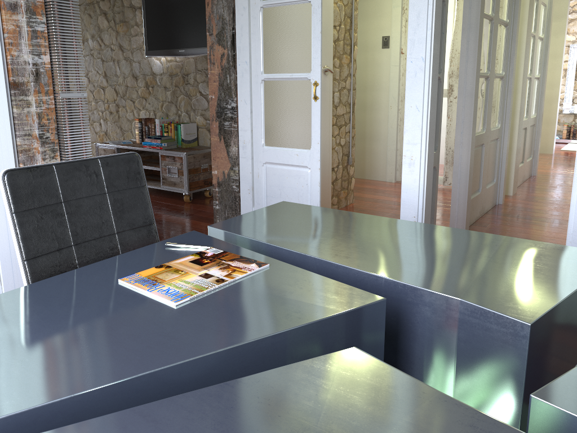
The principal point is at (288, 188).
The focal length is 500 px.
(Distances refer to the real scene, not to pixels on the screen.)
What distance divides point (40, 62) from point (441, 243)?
5.08ft

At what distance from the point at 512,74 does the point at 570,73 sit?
19.6 ft

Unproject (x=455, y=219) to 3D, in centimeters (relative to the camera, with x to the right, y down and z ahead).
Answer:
(126, 23, 377)

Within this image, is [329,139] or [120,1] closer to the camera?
[329,139]

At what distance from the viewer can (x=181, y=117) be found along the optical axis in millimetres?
5346

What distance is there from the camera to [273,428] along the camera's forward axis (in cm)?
69

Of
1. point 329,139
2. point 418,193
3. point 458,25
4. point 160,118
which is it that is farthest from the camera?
point 160,118

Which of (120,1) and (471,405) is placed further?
(120,1)

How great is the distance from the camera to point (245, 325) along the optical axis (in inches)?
38.8

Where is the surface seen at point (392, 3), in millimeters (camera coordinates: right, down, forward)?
(1129, -2014, 5420)

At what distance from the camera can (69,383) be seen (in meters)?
0.80

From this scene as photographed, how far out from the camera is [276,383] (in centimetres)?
79

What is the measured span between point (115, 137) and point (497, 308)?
18.7ft

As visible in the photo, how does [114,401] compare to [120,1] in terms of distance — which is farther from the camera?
[120,1]

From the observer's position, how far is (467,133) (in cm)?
360

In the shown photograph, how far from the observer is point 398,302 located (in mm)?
1210

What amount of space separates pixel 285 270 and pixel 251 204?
6.77 ft

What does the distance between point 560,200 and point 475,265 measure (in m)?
4.14

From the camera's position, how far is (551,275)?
48.3 inches

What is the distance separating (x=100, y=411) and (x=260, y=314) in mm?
350

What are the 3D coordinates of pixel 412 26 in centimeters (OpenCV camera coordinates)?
(62, -81, 250)

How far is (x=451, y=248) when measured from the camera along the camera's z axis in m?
1.43

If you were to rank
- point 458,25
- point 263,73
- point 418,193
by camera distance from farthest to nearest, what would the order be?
1. point 458,25
2. point 263,73
3. point 418,193
